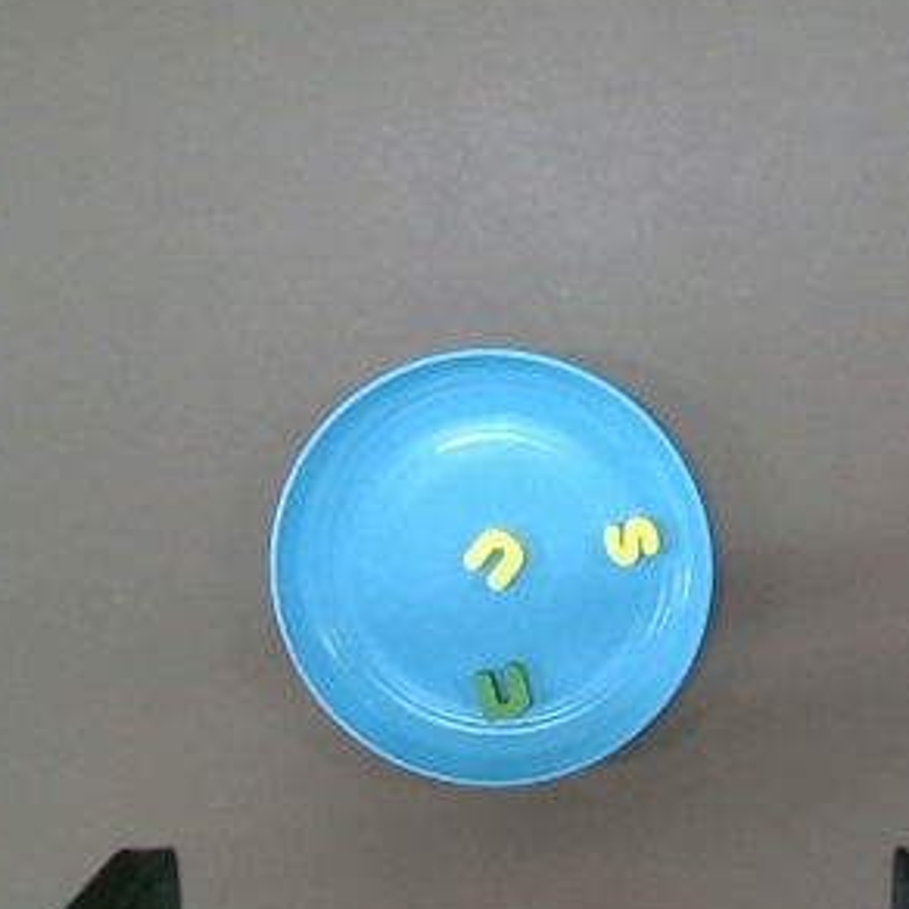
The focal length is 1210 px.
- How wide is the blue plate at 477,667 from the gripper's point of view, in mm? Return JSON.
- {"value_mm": 196}
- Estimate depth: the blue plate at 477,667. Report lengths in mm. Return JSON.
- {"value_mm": 556}
